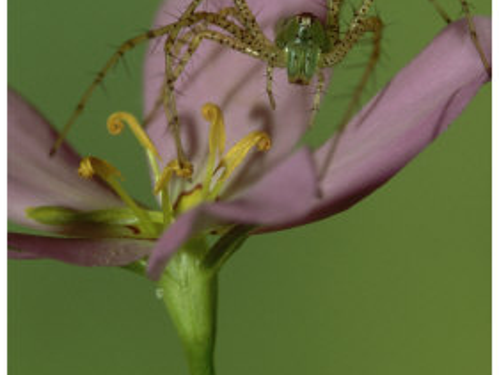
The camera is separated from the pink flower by 14.9 centimeters.
